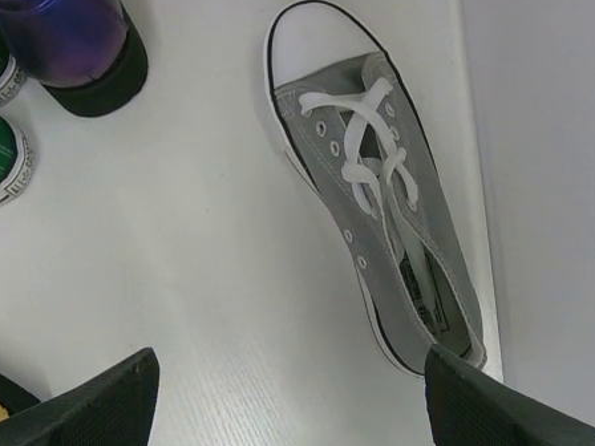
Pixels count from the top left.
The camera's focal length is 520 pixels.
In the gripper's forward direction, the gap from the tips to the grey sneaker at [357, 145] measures 15.5 centimetres.
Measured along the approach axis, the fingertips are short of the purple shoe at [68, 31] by 21.7 centimetres.
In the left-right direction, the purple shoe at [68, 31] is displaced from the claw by 12.4 centimetres to the left.
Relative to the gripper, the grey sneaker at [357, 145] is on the right.
